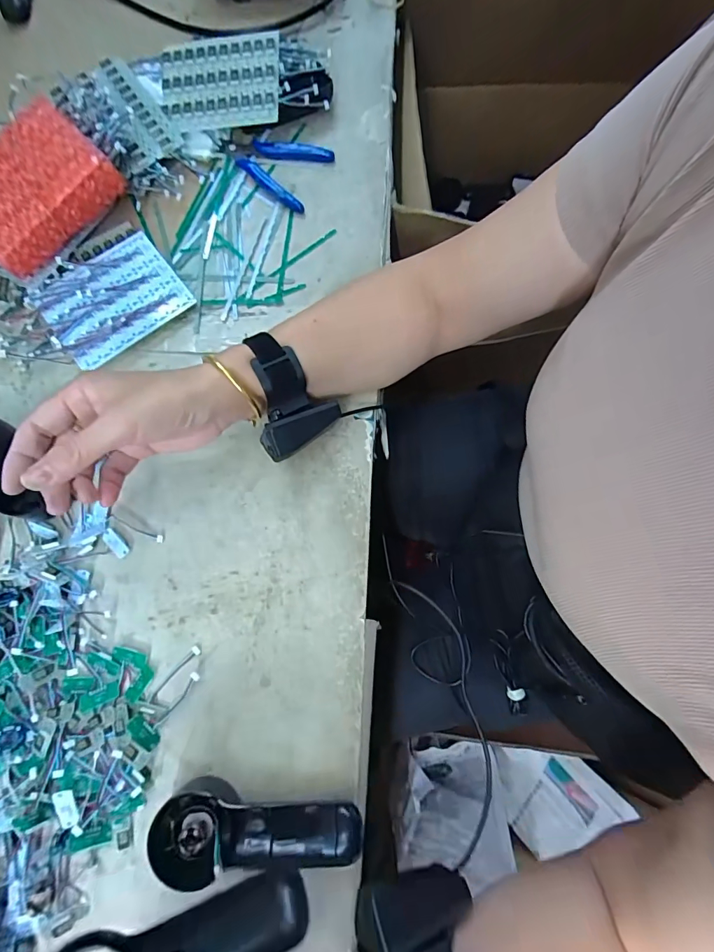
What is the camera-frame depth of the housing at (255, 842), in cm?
31.3
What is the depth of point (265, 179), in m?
0.44
